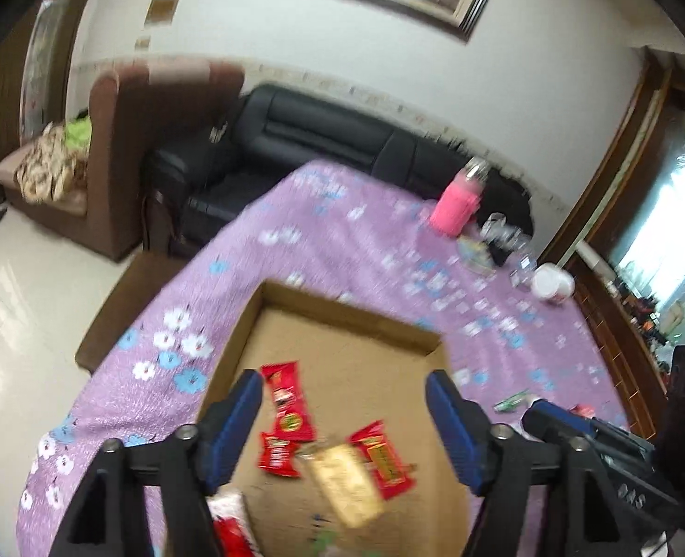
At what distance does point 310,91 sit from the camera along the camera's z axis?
56.84 inches

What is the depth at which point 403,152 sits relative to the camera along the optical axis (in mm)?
1368

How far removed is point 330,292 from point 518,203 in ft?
5.255

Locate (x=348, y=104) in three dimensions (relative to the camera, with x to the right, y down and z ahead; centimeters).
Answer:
(3.5, -103.2, 147.1)

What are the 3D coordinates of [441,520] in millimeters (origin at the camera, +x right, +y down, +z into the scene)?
(84, 202, 166)

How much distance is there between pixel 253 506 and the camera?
0.145m

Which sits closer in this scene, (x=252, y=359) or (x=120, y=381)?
(x=120, y=381)

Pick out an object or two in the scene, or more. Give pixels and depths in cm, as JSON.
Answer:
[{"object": "gold bar", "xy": [347, 485], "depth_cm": 16.9}, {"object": "box", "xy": [347, 313], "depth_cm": 29.3}]

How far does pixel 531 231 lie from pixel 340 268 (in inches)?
64.73

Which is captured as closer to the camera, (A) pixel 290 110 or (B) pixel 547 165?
(A) pixel 290 110

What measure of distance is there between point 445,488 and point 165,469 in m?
0.233

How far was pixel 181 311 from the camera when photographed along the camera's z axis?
0.237 metres

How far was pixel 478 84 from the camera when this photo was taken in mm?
1274

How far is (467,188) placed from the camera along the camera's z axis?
1.841ft

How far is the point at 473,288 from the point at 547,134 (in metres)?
1.687

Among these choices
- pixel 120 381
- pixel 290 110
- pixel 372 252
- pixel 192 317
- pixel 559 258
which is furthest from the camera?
pixel 559 258

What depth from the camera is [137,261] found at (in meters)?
0.589

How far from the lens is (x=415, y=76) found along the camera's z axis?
1.321 metres
